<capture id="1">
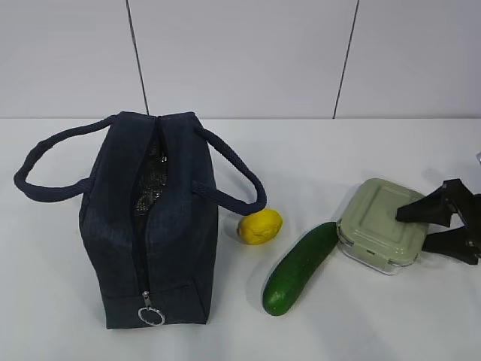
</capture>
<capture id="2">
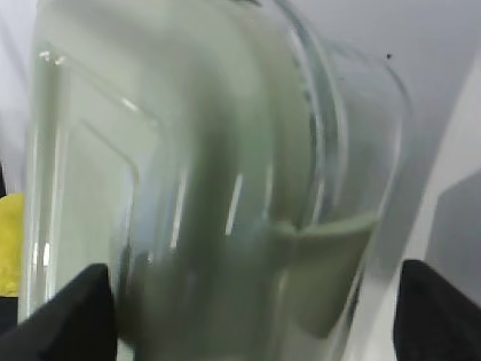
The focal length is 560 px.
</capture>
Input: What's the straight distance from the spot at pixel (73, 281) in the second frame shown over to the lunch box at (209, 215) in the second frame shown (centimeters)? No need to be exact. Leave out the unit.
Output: 3
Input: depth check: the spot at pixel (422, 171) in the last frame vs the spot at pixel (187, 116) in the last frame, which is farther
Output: spot at pixel (422, 171) in the last frame
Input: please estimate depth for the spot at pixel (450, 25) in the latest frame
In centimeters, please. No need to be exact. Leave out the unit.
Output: 12
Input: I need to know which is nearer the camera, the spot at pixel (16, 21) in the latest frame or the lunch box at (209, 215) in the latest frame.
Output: lunch box at (209, 215) in the latest frame
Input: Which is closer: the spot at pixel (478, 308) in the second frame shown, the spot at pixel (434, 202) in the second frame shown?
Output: spot at pixel (478, 308) in the second frame shown
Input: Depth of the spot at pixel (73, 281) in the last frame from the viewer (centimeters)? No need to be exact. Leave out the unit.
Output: 11
